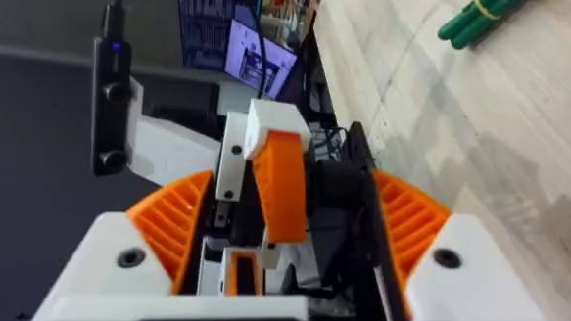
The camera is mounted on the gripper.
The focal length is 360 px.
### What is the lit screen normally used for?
Displaying computer output

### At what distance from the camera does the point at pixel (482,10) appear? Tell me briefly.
About 25.8 cm.

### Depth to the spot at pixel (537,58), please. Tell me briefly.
About 23.3 cm.

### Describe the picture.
A white and orange robot gripper and other robot parts are seen beside a pale tabletop, with a banded bundle of green stick-like items at the top right.

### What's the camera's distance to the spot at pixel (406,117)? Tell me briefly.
Looks like 39.1 cm.

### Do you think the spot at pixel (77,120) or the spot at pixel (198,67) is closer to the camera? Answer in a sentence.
That would be the spot at pixel (198,67).

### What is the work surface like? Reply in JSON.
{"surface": "pale, wood-look tabletop"}

